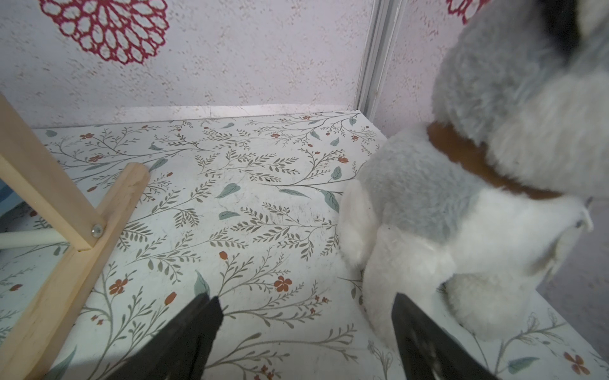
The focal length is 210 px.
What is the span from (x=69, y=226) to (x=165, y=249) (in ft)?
0.239

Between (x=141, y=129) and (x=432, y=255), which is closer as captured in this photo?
(x=432, y=255)

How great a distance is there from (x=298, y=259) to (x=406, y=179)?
12.3cm

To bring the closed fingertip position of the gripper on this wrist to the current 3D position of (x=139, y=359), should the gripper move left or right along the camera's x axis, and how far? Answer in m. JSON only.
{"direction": "left", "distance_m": 0.047}

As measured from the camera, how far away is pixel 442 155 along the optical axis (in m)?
0.123

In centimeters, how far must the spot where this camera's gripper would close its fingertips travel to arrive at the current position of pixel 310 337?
8.8

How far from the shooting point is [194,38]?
0.377 m

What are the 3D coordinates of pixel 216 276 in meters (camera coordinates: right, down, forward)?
(-0.077, 0.076, 0.191)

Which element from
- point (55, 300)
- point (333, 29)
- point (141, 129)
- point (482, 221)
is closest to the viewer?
point (482, 221)

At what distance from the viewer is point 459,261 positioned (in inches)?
4.83

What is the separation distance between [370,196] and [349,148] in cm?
20.0

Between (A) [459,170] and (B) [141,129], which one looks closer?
(A) [459,170]

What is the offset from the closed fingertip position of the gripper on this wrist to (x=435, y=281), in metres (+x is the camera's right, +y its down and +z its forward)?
(0.081, 0.004, 0.035)

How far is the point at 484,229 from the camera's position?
111mm

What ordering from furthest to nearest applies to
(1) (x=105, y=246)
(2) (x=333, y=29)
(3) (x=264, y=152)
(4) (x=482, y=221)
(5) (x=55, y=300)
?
(2) (x=333, y=29) → (3) (x=264, y=152) → (1) (x=105, y=246) → (5) (x=55, y=300) → (4) (x=482, y=221)

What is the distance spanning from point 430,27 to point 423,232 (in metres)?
0.347

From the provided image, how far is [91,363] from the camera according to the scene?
0.144m

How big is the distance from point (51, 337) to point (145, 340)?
0.191 feet

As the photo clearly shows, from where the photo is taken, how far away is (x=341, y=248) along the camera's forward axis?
20.3 cm

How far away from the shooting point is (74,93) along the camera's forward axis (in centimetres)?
38.1

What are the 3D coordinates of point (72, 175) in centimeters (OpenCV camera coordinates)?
(-29.8, -1.2, 27.6)

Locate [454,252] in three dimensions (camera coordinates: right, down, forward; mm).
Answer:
(86, 35, 121)

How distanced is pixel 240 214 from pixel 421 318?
20.2cm

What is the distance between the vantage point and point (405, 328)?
85 millimetres

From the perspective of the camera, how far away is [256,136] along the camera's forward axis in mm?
374

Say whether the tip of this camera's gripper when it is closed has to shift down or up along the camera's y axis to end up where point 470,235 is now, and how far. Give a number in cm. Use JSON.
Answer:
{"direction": "up", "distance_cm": 2.6}

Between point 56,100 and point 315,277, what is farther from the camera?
point 56,100
